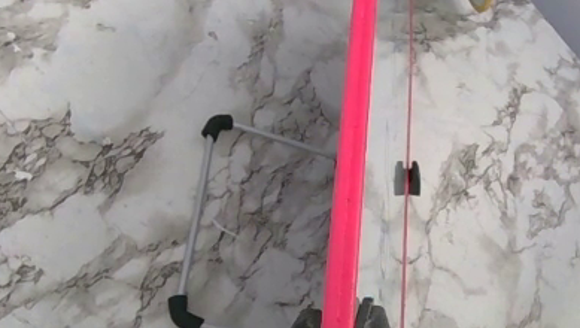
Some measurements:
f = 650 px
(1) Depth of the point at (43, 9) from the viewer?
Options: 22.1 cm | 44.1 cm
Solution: 44.1 cm
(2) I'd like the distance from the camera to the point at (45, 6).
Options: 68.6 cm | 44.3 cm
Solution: 44.3 cm
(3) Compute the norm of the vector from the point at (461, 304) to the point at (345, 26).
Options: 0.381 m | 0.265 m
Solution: 0.265 m
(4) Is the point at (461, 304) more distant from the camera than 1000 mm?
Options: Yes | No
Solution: No
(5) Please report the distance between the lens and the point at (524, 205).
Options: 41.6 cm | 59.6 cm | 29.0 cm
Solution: 59.6 cm
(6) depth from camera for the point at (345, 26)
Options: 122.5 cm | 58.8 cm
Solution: 58.8 cm
